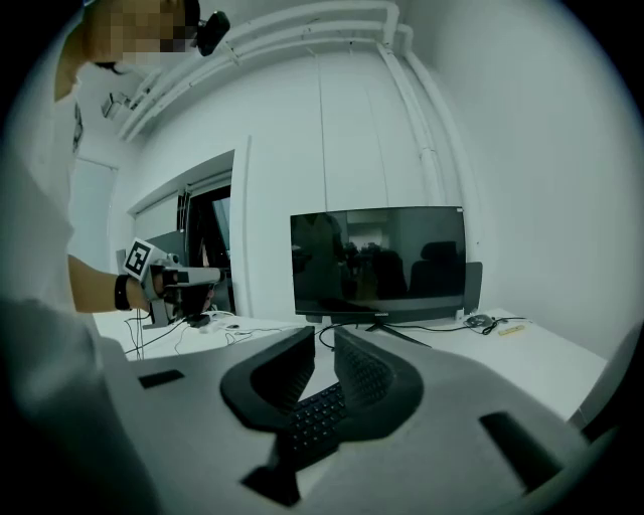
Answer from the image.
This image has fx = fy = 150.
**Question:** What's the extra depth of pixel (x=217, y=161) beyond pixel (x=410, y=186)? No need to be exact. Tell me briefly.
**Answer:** Roughly 8 in.

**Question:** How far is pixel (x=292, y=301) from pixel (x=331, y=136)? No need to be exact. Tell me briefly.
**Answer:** Estimated: 37 in.

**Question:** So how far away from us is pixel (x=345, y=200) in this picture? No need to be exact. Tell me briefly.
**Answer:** Depth: 29 in.

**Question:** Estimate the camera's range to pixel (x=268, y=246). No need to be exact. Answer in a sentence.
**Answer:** It's roughly 31 in from the lens.

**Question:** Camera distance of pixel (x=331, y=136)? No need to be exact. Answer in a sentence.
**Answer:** It's roughly 29 in from the lens.

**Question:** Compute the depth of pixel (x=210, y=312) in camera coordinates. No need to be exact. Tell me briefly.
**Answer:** Roughly 26 in from the viewpoint.

